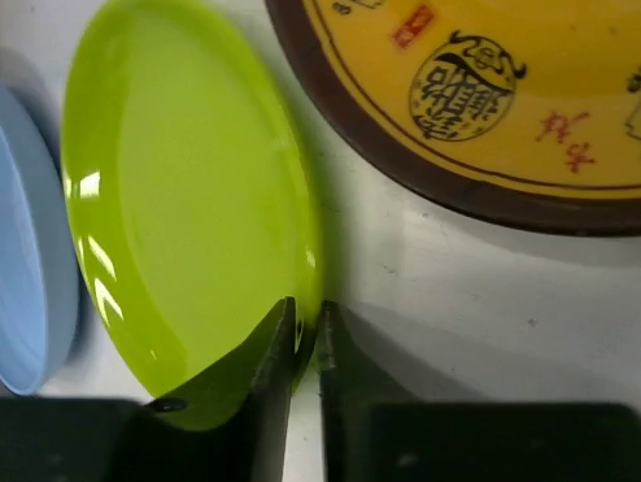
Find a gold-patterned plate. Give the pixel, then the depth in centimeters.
(537, 56), 9.5 cm
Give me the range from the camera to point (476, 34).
10.3 cm
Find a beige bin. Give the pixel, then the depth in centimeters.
not found
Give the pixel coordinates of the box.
no box in view
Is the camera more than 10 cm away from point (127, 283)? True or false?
true
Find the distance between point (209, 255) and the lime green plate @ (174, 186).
3.1 cm
